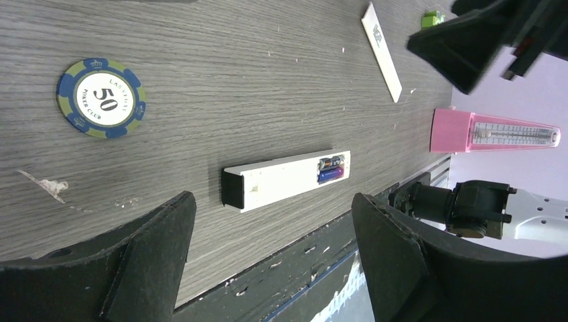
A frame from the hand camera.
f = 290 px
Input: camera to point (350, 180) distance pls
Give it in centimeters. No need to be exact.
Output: ~36cm
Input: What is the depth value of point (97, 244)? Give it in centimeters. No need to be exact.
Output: ~8cm
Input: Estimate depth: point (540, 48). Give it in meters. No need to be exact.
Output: ~0.22m
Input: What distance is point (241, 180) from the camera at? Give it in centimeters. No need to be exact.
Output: ~20cm
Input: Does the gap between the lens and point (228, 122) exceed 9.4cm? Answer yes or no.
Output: yes
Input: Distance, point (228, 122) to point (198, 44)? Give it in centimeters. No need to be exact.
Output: ~5cm
